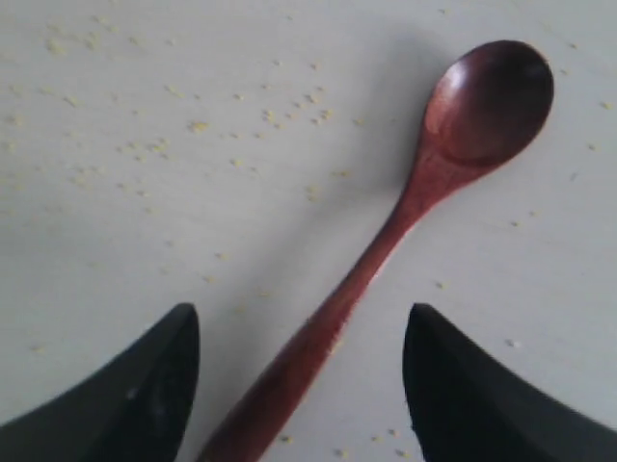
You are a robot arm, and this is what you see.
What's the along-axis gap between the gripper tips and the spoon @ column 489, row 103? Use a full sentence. Only counting the approach direction, the spoon @ column 489, row 103 is forward of the fingertip plane by 7.5 centimeters.
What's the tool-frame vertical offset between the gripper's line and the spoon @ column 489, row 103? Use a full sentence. The up/down move of the end effector in its own frame that lines it up with the spoon @ column 489, row 103 is 4.8 centimeters up.
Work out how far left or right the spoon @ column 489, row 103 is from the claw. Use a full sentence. The lateral offset of the spoon @ column 489, row 103 from the gripper fingertips is 6.8 centimeters right.
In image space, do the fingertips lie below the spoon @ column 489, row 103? Yes.
